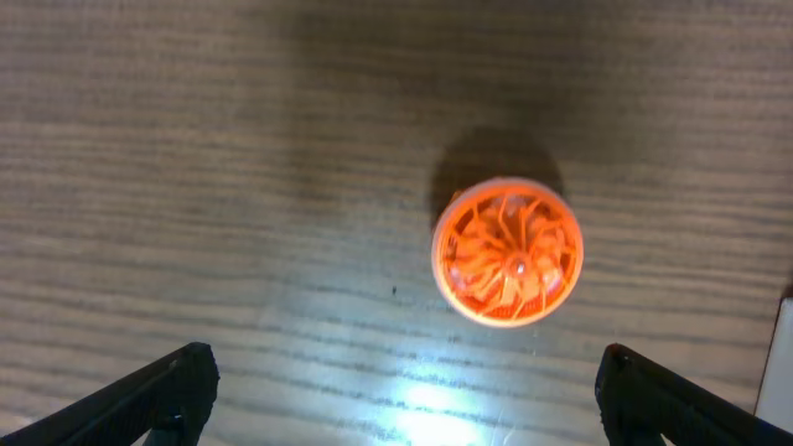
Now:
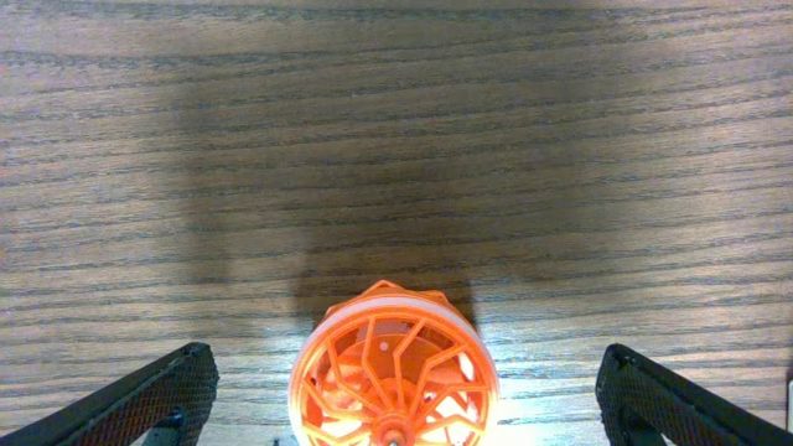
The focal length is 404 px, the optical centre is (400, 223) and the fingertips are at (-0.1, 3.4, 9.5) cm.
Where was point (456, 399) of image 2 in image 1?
[553, 259]
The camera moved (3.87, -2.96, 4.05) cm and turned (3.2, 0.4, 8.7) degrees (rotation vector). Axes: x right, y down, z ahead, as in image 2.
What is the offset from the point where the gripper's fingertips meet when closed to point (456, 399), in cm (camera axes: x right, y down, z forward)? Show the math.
In image 1: (553, 259)
Lens distortion: small
With the camera's turn undone = (553, 259) rotated by (-3.2, -0.4, -8.7) degrees = (556, 258)
Parallax in y = 258 − 399 = -141 px
Pixels from centre = 258 − 223 = 35 px
Depth = (focal length × move down − pixels from centre × move ahead) ÷ parallax = (404 × (-2.96) − 35 × 4.05) ÷ (-141) = (-1195.84 − 141.75) ÷ (-141) = -1337.59 ÷ (-141) = 9.5 cm
Right of the camera = (x − centre x) × depth ÷ focal length = (456 − 400) × 9.5 ÷ 404 = 1.3 cm
Down from the camera = (y − centre y) × depth ÷ focal length = (399 − 223) × 9.5 ÷ 404 = 4.1 cm
Offset = (right, down, depth) − fingertips = (1.3, 4.1, 9.5) − (-0.1, 3.4, 9.5) = (1.4, 0.7, 0.0) cm
If I closed now, would that point be between the fingertips? yes
